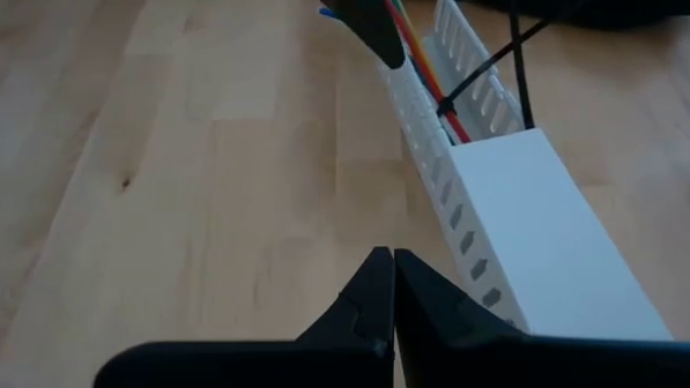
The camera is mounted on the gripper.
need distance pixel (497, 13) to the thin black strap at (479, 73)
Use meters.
About 0.141 m
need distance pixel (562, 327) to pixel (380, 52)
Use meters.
About 0.131 m
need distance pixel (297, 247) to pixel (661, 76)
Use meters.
About 0.296 m
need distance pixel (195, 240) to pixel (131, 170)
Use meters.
About 0.072 m
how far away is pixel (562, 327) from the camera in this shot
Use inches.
About 5.6 in
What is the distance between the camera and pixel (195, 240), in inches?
About 8.5 in
